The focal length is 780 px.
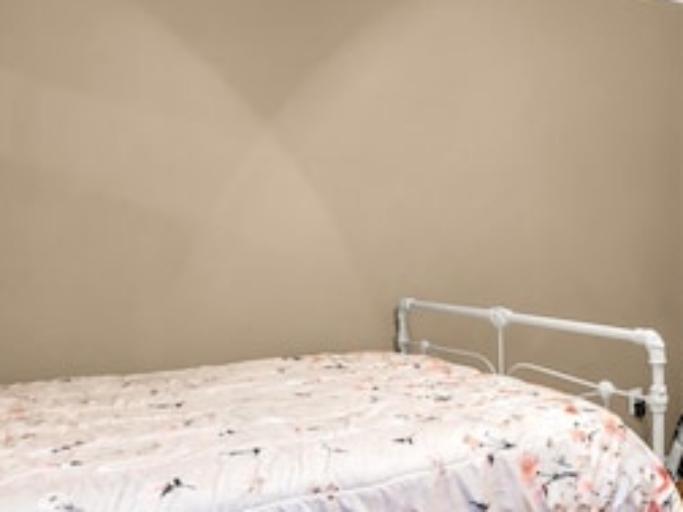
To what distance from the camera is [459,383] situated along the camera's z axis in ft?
6.88

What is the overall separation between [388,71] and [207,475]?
2022 mm

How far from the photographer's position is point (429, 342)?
3136 millimetres

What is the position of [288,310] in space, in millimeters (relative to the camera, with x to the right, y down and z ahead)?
(-172, 196, 2932)

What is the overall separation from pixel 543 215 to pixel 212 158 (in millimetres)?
1426

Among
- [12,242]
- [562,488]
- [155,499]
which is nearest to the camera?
[155,499]

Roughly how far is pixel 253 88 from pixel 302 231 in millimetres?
540

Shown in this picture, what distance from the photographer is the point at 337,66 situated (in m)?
2.97

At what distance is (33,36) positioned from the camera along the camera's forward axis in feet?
8.62

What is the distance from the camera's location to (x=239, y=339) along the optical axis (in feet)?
9.42

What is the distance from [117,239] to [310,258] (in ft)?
2.16

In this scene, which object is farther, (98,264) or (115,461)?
(98,264)

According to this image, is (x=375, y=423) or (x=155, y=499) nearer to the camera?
(x=155, y=499)

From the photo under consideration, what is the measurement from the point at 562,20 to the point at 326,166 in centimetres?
132

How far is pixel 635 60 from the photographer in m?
3.51

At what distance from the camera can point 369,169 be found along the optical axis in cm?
302

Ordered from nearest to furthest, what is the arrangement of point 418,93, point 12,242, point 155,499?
point 155,499 → point 12,242 → point 418,93

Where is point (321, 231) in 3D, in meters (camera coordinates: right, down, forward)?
(-0.06, -0.09, 2.96)

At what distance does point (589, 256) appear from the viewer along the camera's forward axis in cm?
343

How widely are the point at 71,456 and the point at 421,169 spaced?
1.89 metres

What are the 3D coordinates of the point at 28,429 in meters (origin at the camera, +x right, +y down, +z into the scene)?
(-0.66, 0.38, 1.86)

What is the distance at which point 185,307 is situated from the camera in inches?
110

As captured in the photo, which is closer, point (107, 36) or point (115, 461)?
point (115, 461)
